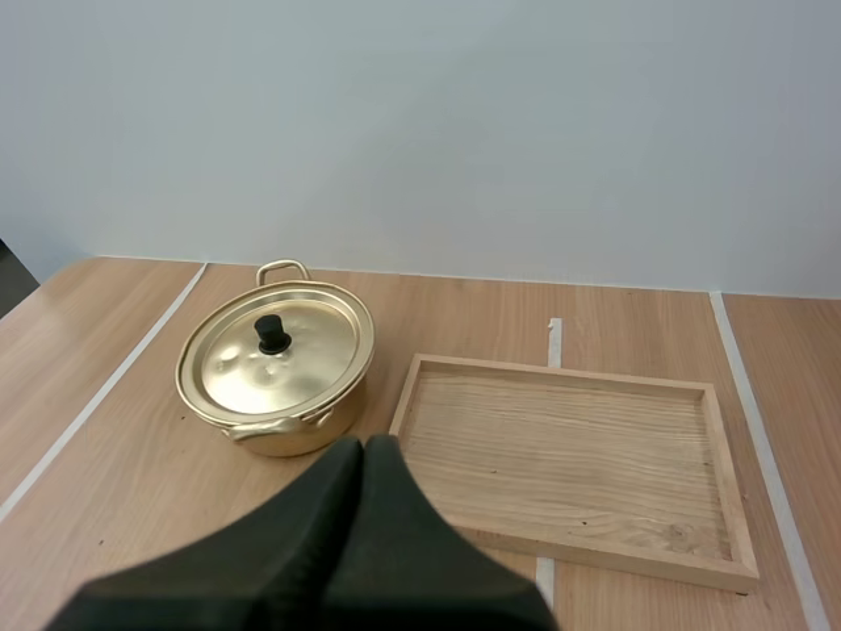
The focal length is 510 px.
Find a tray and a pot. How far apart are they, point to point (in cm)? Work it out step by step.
Tray: pixel (716, 454), depth ~ 38.5 cm
Pot: pixel (276, 370), depth ~ 41.7 cm
Gap across the image ~ 34.8 cm
Depth gap = 41.7 - 38.5 = 3.2 cm
Distance = sqrt(gap across the image**2 + depth gap**2) = sqrt(34.8**2 + 3.2**2) = 34.9 cm
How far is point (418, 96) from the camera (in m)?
0.47
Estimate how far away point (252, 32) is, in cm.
45.7
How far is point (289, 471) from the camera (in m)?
0.43
